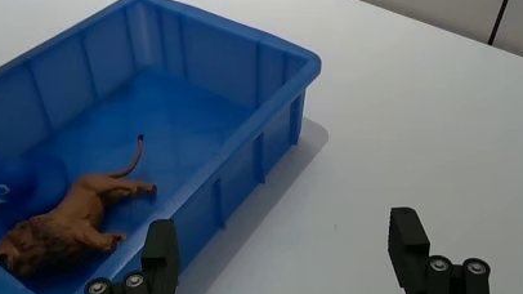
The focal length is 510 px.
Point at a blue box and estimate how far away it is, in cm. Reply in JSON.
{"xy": [211, 88], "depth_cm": 43.4}
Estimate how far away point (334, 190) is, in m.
0.363
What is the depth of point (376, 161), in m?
0.387
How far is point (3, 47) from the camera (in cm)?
49.3
